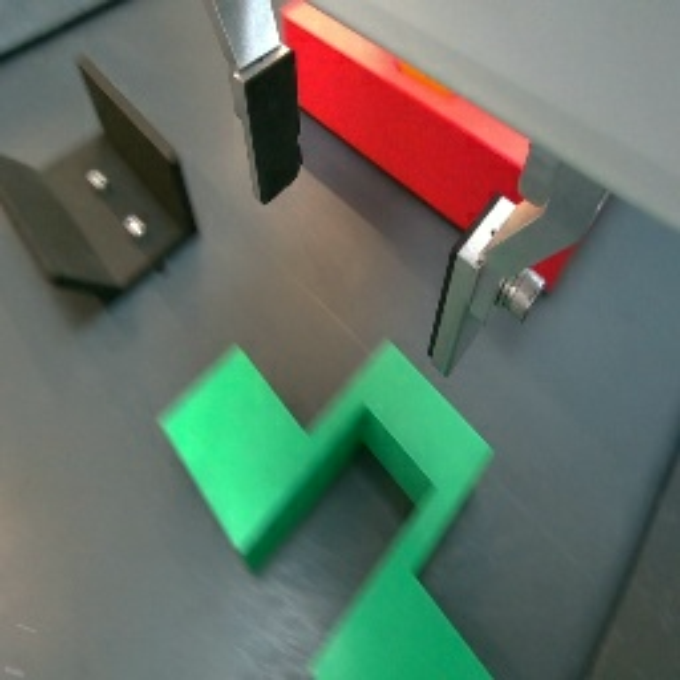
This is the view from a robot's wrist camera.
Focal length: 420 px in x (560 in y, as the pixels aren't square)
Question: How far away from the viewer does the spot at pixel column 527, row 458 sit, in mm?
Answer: 210 millimetres

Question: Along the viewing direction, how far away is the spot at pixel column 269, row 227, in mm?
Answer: 282 millimetres

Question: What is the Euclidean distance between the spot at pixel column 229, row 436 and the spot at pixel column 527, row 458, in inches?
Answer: 5.8 inches

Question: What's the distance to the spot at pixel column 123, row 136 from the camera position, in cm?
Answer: 27.9 centimetres

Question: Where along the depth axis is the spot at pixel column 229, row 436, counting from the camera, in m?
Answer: 0.184 metres

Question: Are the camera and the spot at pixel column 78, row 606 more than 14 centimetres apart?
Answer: Yep

